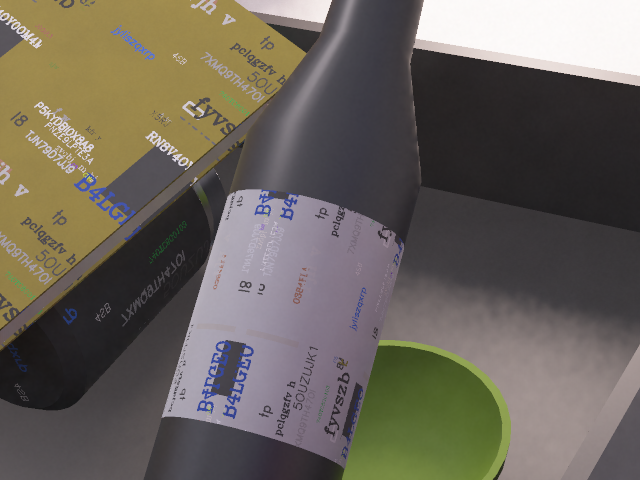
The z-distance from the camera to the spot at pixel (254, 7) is 89.2cm.
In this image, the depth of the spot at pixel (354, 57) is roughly 53.3cm.
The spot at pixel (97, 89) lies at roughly 62.6cm from the camera.
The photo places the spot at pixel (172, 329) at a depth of 67.5cm.
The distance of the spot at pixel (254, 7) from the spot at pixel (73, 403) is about 32.8cm.
